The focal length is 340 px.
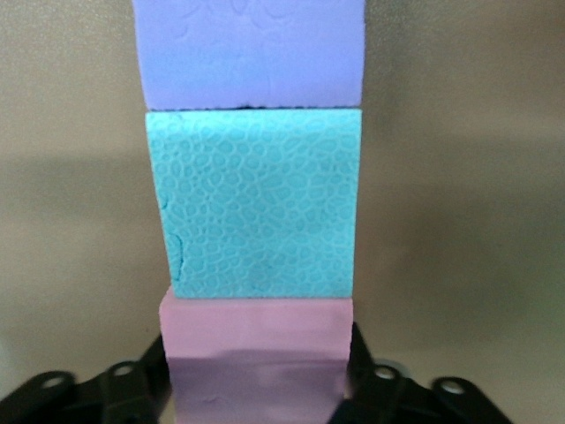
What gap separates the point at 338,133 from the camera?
0.094m

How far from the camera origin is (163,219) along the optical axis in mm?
104

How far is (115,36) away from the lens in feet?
0.444

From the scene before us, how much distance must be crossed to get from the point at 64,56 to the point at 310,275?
13.2 cm

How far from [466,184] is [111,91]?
0.161 m

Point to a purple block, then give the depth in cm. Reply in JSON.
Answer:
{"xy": [250, 49], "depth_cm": 8.9}

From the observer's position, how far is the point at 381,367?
114 mm

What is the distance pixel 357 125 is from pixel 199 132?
0.043 m

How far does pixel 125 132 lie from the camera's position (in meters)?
0.149

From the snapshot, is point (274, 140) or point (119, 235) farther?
point (119, 235)

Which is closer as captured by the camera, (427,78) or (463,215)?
(427,78)

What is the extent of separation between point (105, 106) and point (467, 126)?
0.156 m

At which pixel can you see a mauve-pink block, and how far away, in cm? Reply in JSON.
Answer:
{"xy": [255, 339], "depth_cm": 11.6}

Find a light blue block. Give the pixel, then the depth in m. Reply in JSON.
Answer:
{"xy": [255, 203], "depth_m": 0.102}

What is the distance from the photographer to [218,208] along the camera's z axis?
10.2 cm

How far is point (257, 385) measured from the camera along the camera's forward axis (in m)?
0.121

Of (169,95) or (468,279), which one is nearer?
(169,95)

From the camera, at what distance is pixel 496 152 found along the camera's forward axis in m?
0.151

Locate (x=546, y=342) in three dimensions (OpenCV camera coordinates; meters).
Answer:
(0.146, 0.071, 0.190)

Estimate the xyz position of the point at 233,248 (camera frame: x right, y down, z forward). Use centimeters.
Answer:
(-1.6, 1.0, 10.7)
